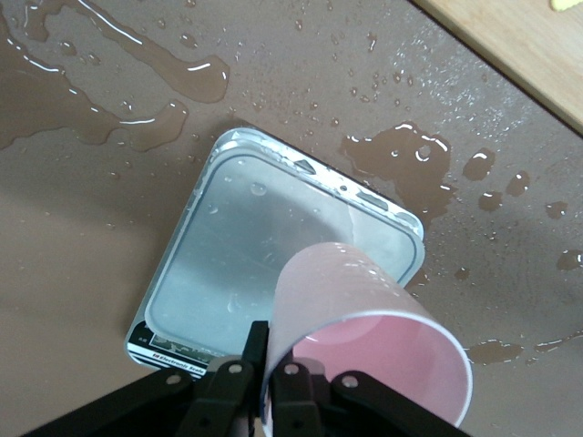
The spot at column 536, row 207 appears at a camera distance of 25.1 centimetres.
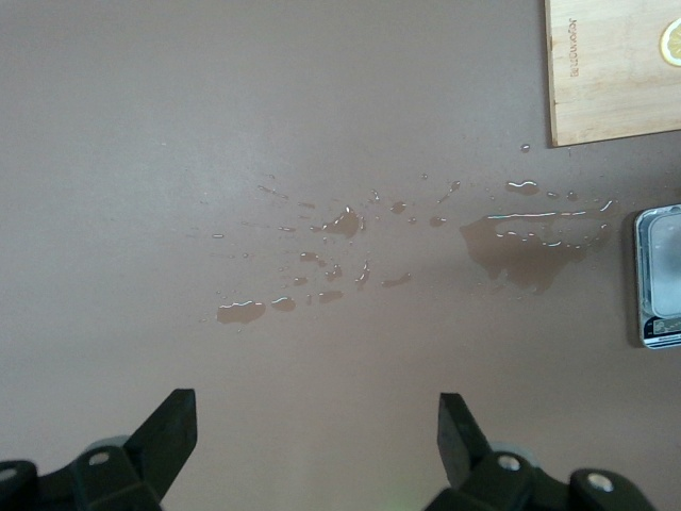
The spot at column 546, row 243 appears at a camera distance of 58.4 centimetres.
